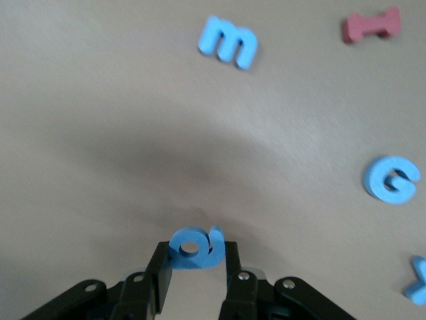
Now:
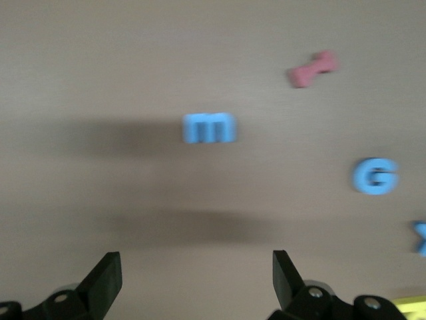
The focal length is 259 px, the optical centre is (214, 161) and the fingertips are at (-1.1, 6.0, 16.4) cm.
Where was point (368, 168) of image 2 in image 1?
[388, 167]
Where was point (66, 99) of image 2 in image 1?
out of view
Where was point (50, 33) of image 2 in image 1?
out of view
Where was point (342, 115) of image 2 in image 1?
[381, 93]
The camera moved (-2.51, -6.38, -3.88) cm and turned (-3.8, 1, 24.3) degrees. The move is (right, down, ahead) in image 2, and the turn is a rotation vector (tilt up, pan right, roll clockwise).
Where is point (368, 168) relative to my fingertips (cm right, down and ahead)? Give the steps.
Same point in image 1: (388, 167)
Lens distortion: small
Corrected for the turn = (388, 167) rotated by (3.8, -1, -24.3) degrees = (367, 79)
Shift in y = 79 − 168 = -89 px
Pixels from centre = 79 − 161 = -82 px
Depth = (focal length × move down − pixels from centre × move ahead) / shift = (259 × (-6.38) − (-82) × (-3.88)) / (-89) = (-1652.42 − 318.16) / (-89) = -1970.58 / (-89) = 22.1 cm
Right of the camera ≈ 13.3 cm
Down from the camera ≈ 0.6 cm
From the fingertips = (right, down, depth) − fingertips = (13.3, 0.6, 22.1) − (-1.1, 6.0, 16.4) = (14.4, -5.4, 5.7) cm
Between the fingers? no
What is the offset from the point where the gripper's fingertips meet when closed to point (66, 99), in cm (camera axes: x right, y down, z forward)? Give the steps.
Same point in image 1: out of view, so can't triangulate
Depth ≈ 21.0 cm
Right of the camera ≈ -12.2 cm
Down from the camera ≈ -5.0 cm
From the fingertips = (right, down, depth) − fingertips = (-12.2, -5.0, 21.0) − (-1.1, 6.0, 16.4) = (-11.1, -11.0, 4.6) cm
Between the fingers? no
